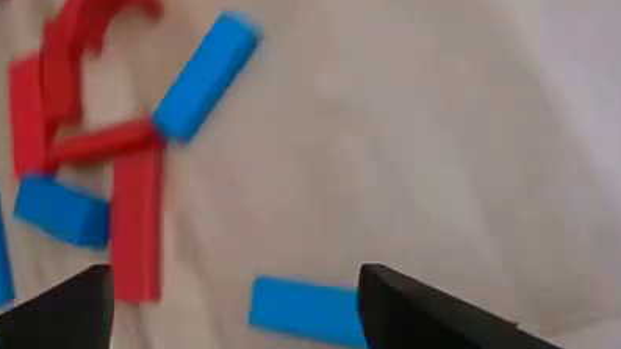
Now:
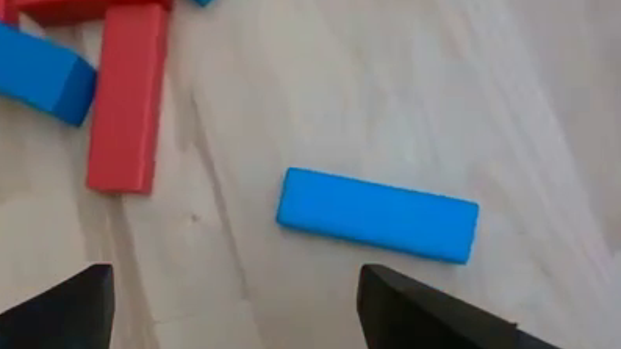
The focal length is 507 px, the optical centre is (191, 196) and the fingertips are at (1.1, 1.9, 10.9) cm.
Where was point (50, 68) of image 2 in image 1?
[74, 208]
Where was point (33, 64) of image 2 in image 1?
[62, 207]
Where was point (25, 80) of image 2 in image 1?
[57, 221]
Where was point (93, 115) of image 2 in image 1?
[111, 239]
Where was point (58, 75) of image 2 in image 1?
[80, 214]
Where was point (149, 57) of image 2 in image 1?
[146, 191]
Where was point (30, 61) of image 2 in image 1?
[60, 205]
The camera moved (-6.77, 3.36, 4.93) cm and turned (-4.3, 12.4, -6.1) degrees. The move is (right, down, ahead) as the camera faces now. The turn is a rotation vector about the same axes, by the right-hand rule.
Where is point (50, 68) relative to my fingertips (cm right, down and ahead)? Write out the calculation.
In image 1: (74, 208)
Lens distortion: small
Corrected for the turn = (74, 208) rotated by (4.3, -12.4, 6.1) degrees = (-48, 150)
Shift in x = -48 - 50 = -98 px
Pixels from centre = -48 - 191 = -239 px
Depth = (focal length * move right - pixels from centre * move ahead) / shift = (507 * (-6.77) - (-239) * 4.93) / (-98) = (-3432.39 - (-1178.27)) / (-98) = -2254.12 / (-98) = 23.0 cm
Right of the camera = (x - centre x) * depth / focal length = (50 - 191) * 23.0 / 507 = -6.4 cm
Down from the camera = (y - centre y) * depth / focal length = (68 - 196) * 23.0 / 507 = -5.8 cm
Offset = (right, down, depth) - fingertips = (-6.4, -5.8, 23.0) - (1.1, 1.9, 10.9) = (-7.5, -7.7, 12.1) cm
Between the fingers? no
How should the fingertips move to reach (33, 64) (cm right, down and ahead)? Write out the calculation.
In image 1: (62, 207)
Lens distortion: small
Corrected for the turn = (62, 207) rotated by (4.3, -12.4, 6.1) degrees = (-62, 147)
Shift in x = -62 - 33 = -95 px
Pixels from centre = -62 - 191 = -253 px
Depth = (focal length * move right - pixels from centre * move ahead) / shift = (507 * (-6.77) - (-253) * 4.93) / (-95) = (-3432.39 - (-1247.29)) / (-95) = -2185.1 / (-95) = 23.0 cm
Right of the camera = (x - centre x) * depth / focal length = (33 - 191) * 23.0 / 507 = -7.2 cm
Down from the camera = (y - centre y) * depth / focal length = (64 - 196) * 23.0 / 507 = -6.0 cm
Offset = (right, down, depth) - fingertips = (-7.2, -6.0, 23.0) - (1.1, 1.9, 10.9) = (-8.3, -7.9, 12.1) cm
Between the fingers? no
